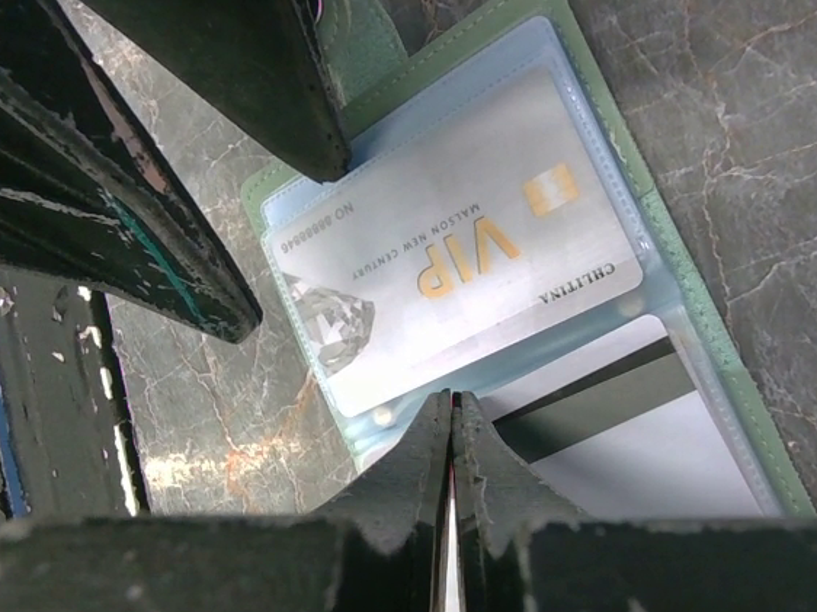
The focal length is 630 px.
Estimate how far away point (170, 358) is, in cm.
20.5
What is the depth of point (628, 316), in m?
0.140
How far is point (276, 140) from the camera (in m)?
0.158
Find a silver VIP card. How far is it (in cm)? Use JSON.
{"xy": [463, 247], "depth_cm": 15.1}
